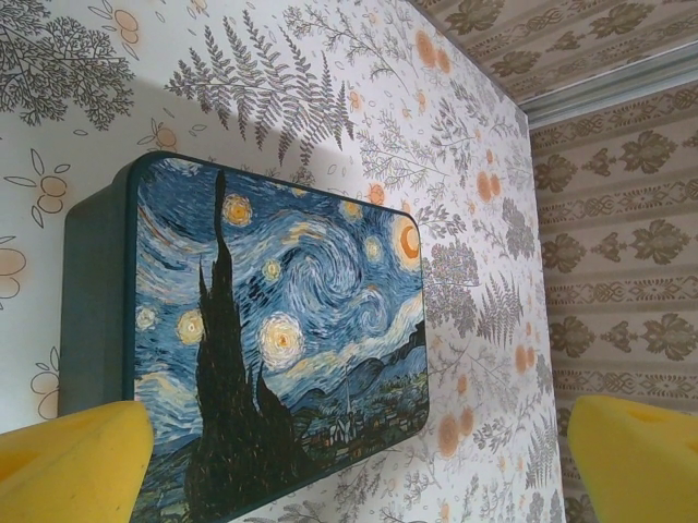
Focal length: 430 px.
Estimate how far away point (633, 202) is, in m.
0.661
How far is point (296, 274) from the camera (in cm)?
18.3
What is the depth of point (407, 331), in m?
0.242
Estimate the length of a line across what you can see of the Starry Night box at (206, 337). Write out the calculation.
Physical size: about 18.1 cm
Edge pixels: (61, 337), (424, 337)
Size in pixels = 424 - 61 = 363 px
